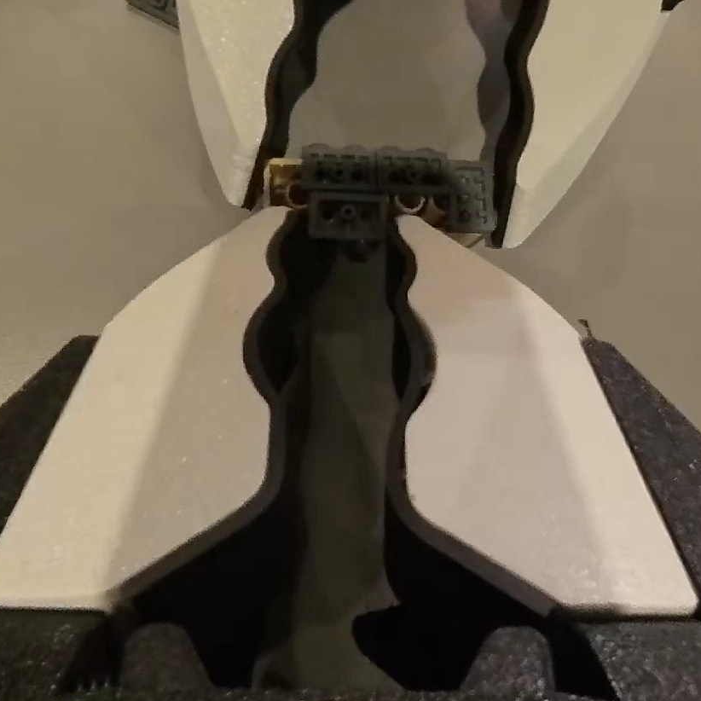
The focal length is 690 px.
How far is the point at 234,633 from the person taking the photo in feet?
0.477

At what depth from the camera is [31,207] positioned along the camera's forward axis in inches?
5.73

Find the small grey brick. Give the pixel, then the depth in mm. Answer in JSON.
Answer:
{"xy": [347, 211], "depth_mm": 140}

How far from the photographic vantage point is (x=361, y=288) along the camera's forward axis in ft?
0.522

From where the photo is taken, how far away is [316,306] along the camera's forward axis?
15.7cm

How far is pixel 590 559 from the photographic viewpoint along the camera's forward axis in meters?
0.070

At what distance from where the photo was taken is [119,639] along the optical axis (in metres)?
0.066

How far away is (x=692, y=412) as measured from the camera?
17.3 cm

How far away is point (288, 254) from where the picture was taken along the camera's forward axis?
121 mm
